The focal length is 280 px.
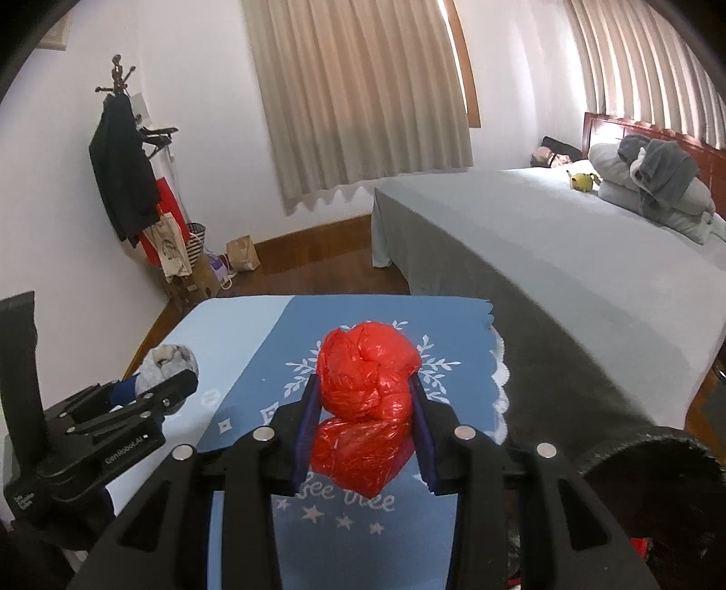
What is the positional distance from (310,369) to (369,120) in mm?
1946

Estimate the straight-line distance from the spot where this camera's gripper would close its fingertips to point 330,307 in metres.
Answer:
0.315

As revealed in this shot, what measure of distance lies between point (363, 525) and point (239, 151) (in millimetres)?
2156

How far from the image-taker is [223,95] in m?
1.354

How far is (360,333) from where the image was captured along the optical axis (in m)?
0.128

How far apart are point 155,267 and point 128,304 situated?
0.370m

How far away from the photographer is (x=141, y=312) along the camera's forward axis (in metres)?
1.210

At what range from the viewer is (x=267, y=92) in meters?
1.413

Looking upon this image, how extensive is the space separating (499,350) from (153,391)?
348 mm

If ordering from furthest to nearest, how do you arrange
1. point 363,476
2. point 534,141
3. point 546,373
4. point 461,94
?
point 534,141 > point 461,94 > point 546,373 > point 363,476

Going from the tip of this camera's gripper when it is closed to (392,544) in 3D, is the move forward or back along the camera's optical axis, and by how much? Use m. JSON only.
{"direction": "forward", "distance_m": 0.027}

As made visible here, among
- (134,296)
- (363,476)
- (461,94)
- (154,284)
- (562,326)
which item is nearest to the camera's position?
(363,476)

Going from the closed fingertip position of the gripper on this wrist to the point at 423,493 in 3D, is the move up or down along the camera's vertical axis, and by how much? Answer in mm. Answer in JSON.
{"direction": "down", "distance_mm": 115}

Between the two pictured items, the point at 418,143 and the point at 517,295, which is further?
the point at 418,143

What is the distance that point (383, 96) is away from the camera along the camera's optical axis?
157.6cm

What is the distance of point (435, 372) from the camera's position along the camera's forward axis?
0.974ft

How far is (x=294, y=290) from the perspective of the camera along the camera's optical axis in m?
1.682

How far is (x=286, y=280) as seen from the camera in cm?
182.3

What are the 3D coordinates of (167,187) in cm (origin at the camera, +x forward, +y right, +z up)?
(104.1, -98.7, 60.9)

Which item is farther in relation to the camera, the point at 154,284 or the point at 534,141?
the point at 534,141

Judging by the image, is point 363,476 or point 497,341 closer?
point 363,476

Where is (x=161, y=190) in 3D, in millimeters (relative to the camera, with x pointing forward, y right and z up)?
(1006, -993, 578)

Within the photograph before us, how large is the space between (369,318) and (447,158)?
203.2 centimetres

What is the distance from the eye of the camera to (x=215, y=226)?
6.187 feet

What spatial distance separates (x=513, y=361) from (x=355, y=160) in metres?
1.771

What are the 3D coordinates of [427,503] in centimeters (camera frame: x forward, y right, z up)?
(18.1, 5.1, -15.8)

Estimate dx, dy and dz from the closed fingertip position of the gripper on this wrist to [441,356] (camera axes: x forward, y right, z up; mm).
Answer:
(186, 89, -20)
